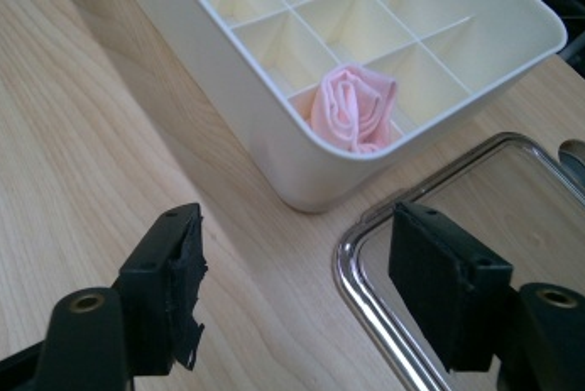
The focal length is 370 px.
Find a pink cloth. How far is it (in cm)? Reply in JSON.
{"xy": [355, 97], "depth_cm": 19.7}
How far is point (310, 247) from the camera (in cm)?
21.6
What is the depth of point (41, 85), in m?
0.230
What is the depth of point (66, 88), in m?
0.233
